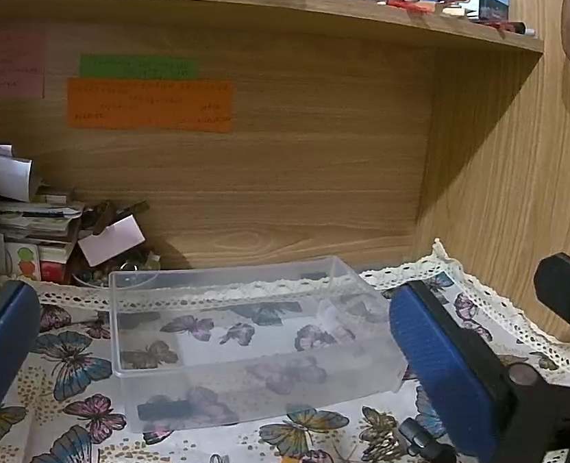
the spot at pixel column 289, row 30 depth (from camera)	46cm
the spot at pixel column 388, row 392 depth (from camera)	38cm
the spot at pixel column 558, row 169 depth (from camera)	41cm
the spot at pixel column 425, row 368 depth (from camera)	10cm
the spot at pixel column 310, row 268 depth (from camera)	49cm
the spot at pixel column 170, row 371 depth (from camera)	28cm
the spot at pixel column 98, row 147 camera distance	47cm
